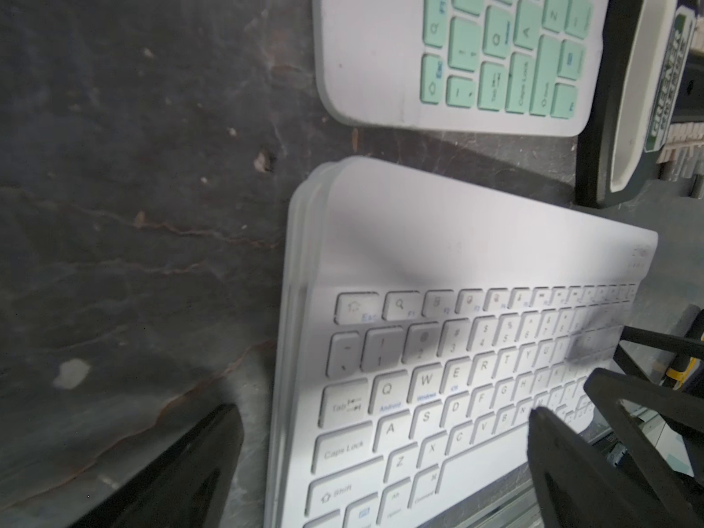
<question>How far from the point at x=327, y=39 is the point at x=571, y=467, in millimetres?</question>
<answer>126mm</answer>
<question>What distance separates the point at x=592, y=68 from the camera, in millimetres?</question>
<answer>138mm</answer>
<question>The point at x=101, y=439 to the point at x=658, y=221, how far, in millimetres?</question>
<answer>396mm</answer>
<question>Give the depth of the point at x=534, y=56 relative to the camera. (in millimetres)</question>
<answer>124mm</answer>
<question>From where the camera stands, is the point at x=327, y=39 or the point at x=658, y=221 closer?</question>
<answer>the point at x=327, y=39</answer>
